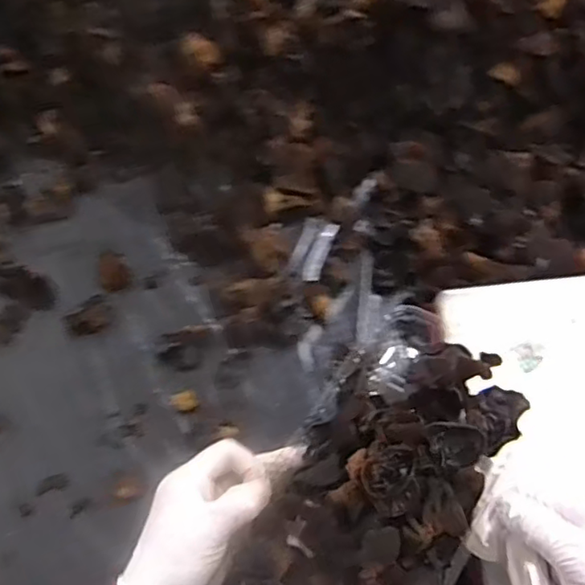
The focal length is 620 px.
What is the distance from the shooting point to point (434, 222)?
570mm

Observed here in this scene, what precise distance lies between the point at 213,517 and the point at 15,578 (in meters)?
0.221

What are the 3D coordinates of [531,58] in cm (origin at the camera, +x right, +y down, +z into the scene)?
(21.9, -20.3, 59.0)

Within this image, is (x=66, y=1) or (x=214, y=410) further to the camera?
(x=66, y=1)

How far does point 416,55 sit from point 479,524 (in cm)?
41.4

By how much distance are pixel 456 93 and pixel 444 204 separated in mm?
128

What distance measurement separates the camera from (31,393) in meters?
0.548

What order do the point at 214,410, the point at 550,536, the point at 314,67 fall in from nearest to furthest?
the point at 550,536 < the point at 214,410 < the point at 314,67

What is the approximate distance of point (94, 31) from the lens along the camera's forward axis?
24.87 inches

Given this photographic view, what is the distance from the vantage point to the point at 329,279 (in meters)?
0.577

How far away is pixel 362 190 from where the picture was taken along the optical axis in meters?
0.638

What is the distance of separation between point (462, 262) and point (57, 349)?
367 mm

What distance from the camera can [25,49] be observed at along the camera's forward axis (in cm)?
64.9

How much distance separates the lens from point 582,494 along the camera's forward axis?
35.6 cm

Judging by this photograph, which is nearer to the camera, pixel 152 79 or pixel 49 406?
pixel 49 406

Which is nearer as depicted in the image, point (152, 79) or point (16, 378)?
point (16, 378)

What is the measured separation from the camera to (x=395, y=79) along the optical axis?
597 millimetres

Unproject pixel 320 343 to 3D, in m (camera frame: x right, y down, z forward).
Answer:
(0.027, 0.050, 0.556)

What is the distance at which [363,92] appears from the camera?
61.0 centimetres

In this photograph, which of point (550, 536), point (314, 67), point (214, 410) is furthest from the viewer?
point (314, 67)

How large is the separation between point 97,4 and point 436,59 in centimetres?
30.2

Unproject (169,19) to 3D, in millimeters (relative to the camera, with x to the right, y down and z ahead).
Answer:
(-104, -233, 628)

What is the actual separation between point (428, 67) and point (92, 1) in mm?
301
